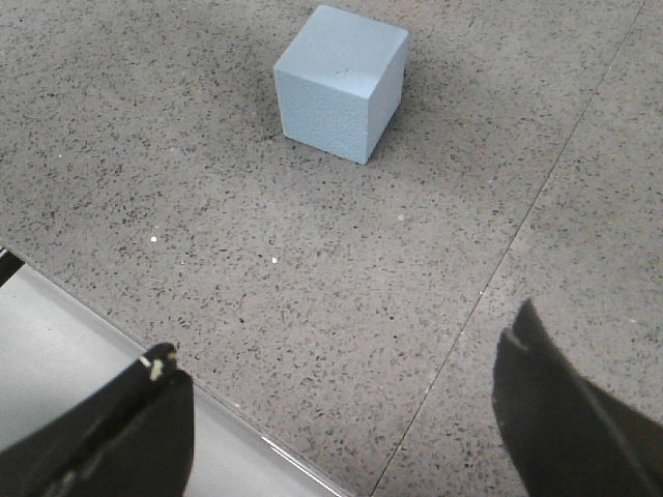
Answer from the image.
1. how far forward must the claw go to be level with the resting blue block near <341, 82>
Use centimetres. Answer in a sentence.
To be level with the resting blue block near <341, 82>, the gripper must still advance 19.4 centimetres.
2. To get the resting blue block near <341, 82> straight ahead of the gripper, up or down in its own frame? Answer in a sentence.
To aim directly at the resting blue block near <341, 82>, the end effector must shift, in its own frame, up.
